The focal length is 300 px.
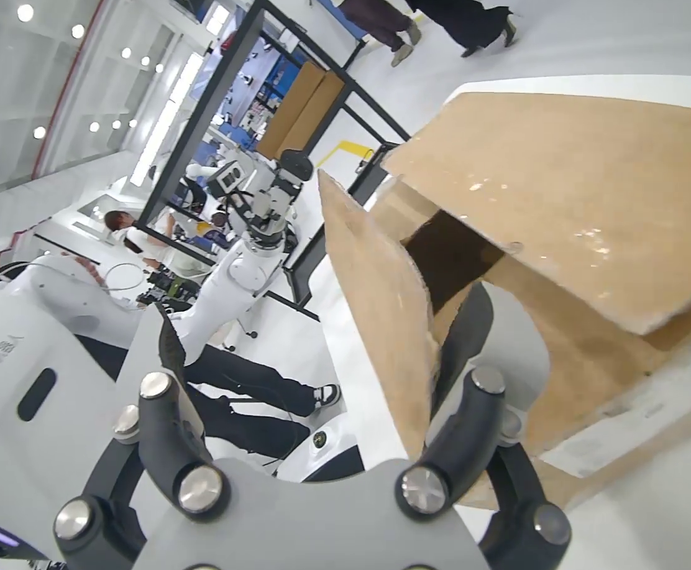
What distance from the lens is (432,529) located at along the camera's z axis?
0.054 m

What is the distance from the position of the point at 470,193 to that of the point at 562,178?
2.41 inches

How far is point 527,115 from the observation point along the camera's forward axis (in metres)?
0.237

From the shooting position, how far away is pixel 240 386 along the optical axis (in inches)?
44.93

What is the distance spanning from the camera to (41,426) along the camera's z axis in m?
0.296

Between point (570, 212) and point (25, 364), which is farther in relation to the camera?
point (25, 364)

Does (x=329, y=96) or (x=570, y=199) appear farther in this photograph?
(x=329, y=96)

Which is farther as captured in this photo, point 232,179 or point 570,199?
point 232,179

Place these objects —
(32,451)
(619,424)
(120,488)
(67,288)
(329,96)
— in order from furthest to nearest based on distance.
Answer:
(329,96)
(67,288)
(32,451)
(619,424)
(120,488)

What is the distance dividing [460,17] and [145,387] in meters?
2.132

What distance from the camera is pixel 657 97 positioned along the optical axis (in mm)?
312

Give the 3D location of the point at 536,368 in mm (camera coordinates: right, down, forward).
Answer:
(48, 21, 78)

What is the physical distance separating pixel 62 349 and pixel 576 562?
21.91 inches

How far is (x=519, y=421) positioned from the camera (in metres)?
0.079

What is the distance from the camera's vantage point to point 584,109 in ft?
0.659

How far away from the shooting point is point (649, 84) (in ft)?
1.060

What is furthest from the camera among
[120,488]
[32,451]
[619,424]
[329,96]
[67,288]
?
[329,96]

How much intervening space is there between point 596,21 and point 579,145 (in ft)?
5.892

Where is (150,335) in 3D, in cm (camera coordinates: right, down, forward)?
(-6.2, 1.7, 9.3)

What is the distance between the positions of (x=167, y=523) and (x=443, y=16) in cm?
214.3

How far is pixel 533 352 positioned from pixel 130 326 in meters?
0.641

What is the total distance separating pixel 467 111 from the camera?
0.302m

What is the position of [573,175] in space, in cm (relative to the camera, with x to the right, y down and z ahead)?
(14.2, -6.7, 18.3)
